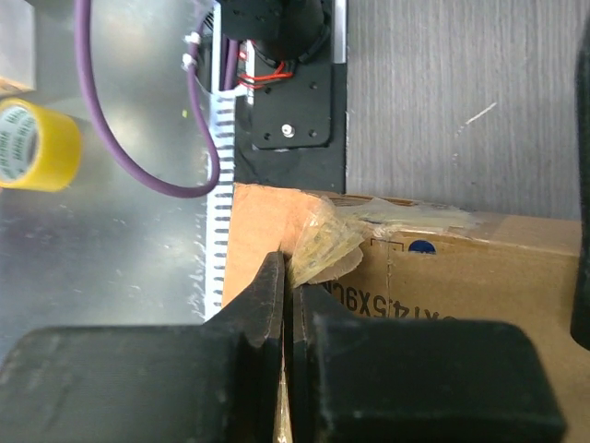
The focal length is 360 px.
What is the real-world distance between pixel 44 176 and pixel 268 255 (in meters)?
0.336

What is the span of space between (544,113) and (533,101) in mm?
11

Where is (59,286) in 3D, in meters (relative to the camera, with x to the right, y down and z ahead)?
(-0.260, 0.072, 0.393)

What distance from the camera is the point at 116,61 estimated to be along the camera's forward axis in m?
0.374

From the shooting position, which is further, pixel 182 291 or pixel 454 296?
pixel 182 291

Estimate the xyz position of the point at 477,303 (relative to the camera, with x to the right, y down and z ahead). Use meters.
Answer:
(0.057, 0.026, 0.112)

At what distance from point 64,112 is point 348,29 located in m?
0.319

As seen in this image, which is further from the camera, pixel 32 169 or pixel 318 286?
pixel 32 169

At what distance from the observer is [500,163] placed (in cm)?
25.7

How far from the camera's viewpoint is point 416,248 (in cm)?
11.9

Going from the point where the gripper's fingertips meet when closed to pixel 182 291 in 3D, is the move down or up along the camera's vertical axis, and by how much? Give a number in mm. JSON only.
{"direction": "down", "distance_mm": 48}

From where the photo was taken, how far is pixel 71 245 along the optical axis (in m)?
0.388

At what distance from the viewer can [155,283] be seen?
1.150 feet

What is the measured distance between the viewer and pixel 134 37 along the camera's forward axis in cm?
36.8

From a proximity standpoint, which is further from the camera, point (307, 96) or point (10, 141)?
point (10, 141)

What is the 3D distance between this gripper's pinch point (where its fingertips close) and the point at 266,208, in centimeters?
2.6

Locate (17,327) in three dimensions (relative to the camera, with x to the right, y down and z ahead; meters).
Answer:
(-0.325, 0.123, 0.415)

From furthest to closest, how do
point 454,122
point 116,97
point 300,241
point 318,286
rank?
1. point 116,97
2. point 454,122
3. point 300,241
4. point 318,286

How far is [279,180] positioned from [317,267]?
0.202 metres

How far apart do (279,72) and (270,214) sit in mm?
192

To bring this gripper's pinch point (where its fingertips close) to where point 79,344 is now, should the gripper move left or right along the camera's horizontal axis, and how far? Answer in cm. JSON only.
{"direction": "left", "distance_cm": 1.7}

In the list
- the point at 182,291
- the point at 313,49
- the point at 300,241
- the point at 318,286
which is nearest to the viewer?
the point at 318,286

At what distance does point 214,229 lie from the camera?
331 mm

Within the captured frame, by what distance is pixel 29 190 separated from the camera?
1.352ft

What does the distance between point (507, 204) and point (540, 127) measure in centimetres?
5.7

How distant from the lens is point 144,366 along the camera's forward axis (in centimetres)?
3.1

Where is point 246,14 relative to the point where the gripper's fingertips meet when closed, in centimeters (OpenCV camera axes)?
(-2.7, -14.3, 6.7)
